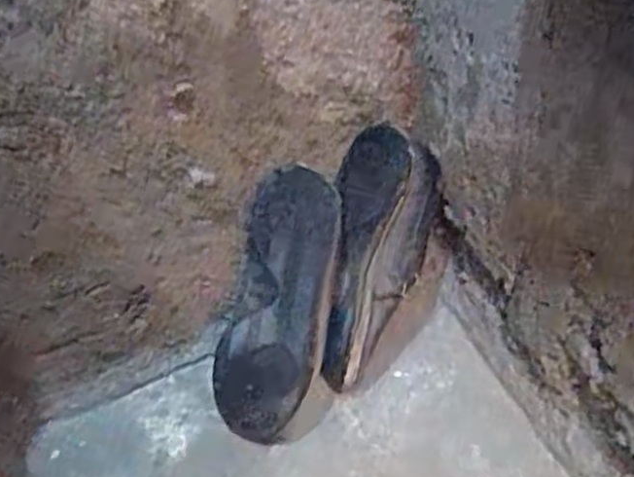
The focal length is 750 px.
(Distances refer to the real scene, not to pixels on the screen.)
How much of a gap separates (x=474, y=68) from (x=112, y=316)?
1.454ft

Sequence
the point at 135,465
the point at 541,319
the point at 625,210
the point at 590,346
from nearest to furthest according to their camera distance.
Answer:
the point at 625,210 < the point at 590,346 < the point at 541,319 < the point at 135,465

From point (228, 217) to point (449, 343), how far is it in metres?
0.293

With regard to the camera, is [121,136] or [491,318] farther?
[491,318]

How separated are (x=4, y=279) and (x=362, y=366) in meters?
0.365

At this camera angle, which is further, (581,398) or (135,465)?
(135,465)

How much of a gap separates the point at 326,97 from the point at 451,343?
318mm

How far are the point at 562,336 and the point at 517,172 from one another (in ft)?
0.508

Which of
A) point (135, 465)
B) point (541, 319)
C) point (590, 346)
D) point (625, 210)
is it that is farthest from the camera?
point (135, 465)

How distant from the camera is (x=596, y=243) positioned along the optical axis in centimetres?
58.3

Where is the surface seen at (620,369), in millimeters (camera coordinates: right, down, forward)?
(248, 107, 609)

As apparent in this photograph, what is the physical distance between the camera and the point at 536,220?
66.0cm

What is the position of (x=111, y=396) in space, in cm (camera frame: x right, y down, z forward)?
(-23.0, 17.7, 84.2)

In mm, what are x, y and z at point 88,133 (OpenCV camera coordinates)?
(-197, -90, 651)

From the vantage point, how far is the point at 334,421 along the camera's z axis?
81.2 centimetres

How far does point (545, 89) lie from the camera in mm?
582

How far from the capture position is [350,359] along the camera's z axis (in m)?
0.785

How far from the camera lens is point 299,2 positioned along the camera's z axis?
2.164 feet

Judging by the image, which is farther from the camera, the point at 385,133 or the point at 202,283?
the point at 202,283

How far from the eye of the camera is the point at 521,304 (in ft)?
2.408

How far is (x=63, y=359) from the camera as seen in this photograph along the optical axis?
0.799 m

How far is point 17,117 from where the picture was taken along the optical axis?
2.015 ft

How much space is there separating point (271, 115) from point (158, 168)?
0.389 ft
